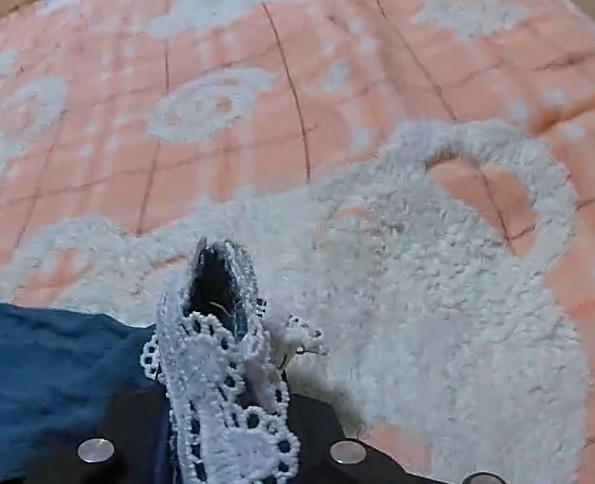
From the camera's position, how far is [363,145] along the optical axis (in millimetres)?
183

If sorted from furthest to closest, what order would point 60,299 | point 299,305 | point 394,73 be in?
point 394,73
point 60,299
point 299,305

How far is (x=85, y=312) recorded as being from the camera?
16.8cm

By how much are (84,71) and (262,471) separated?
1.057 feet

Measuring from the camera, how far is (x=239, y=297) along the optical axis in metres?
0.109

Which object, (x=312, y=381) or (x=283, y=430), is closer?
(x=283, y=430)

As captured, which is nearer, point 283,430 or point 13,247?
point 283,430

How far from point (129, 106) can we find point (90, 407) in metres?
0.186

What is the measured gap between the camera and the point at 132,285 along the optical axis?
0.171 m

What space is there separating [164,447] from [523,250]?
0.122m

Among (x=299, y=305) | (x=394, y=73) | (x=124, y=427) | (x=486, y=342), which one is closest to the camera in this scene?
(x=124, y=427)

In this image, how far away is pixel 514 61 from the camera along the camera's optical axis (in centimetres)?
19.2

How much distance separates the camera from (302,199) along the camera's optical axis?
175 millimetres

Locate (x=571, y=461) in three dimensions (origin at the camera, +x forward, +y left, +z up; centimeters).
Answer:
(9.7, -7.5, -5.6)

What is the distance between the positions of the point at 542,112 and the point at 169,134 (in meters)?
0.179

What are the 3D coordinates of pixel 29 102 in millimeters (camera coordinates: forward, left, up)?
(303, 203, 111)

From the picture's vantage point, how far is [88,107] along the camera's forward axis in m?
0.269

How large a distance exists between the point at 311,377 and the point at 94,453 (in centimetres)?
7.4

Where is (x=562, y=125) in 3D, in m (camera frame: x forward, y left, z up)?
(0.164, -0.111, 0.047)

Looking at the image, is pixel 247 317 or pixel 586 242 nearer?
pixel 247 317

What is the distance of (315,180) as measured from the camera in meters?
0.179

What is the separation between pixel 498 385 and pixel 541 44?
17.2 cm

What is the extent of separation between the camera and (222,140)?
0.697ft
